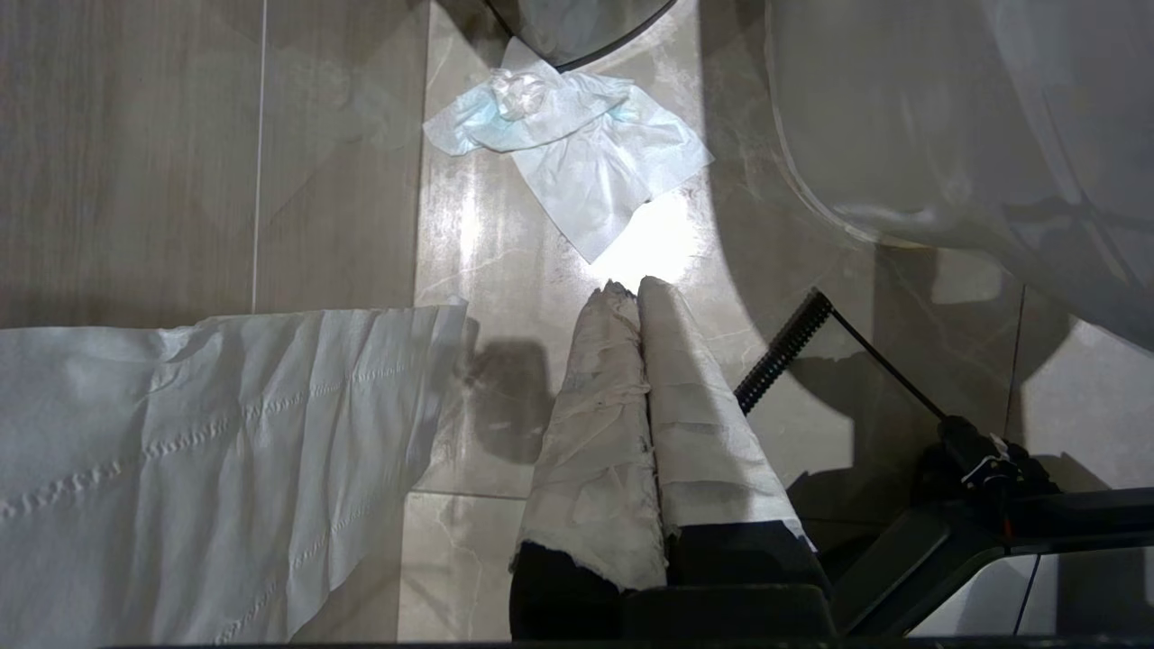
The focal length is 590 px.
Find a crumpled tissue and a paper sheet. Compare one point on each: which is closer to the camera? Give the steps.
Crumpled tissue: at (569, 144), depth ≈ 57.2 cm
Paper sheet: at (180, 451), depth ≈ 11.2 cm
Compare the depths: 11.2 < 57.2
Closer: paper sheet
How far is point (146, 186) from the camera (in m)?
0.263
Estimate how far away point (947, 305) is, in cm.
58.7
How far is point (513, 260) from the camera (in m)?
0.585
